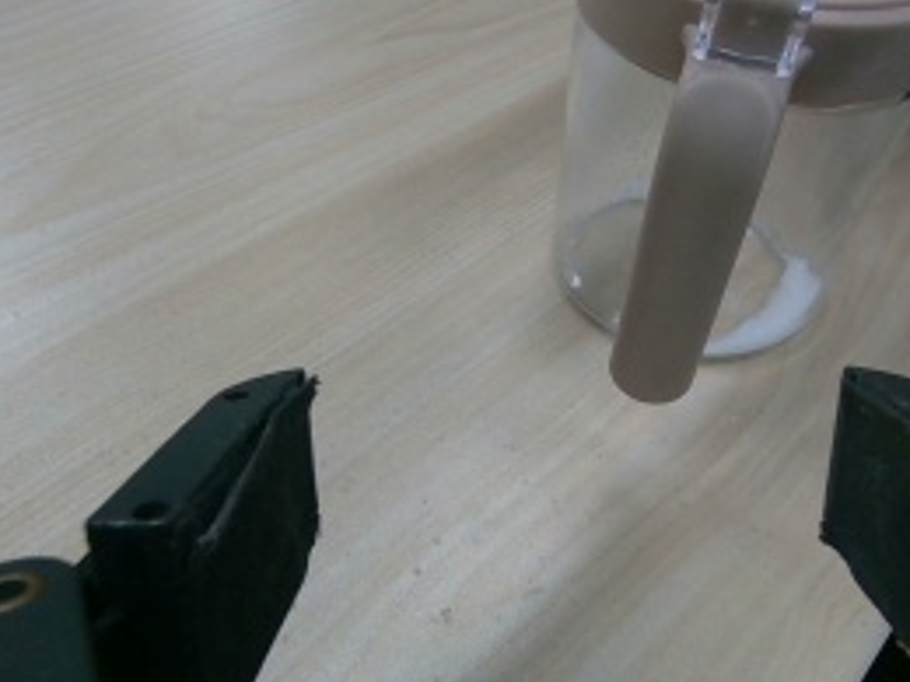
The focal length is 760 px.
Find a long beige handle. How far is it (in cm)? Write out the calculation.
Location: (729, 106)
Endpoints: (645, 219), (739, 247)
Span in pixels = sqrt((739 - 645)^2 + (247 - 219)^2) = 98 px
Actual span: about 1.7 cm
Distance = focal length * actual span / span in pixels = 760 * 1.7 / 98 = 13.2 cm
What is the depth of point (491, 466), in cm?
17.5
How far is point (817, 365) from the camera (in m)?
0.202
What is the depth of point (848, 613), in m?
0.156
